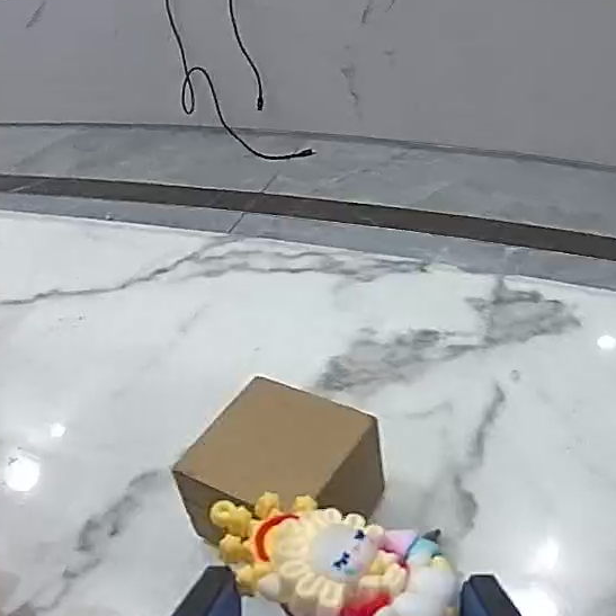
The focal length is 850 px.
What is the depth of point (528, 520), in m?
0.335
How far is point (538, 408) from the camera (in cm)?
37.8
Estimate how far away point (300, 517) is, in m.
0.153
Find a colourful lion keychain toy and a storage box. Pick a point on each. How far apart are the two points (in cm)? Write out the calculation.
Colourful lion keychain toy: at (376, 597), depth: about 14.3 cm
Storage box: at (283, 439), depth: about 31.8 cm
Gap across the image: about 3.5 cm
Depth gap = 31.8 - 14.3 = 17.5 cm
Distance = sqrt(gap across the image^2 + depth gap^2) = sqrt(3.5^2 + 17.5^2) = 17.8 cm
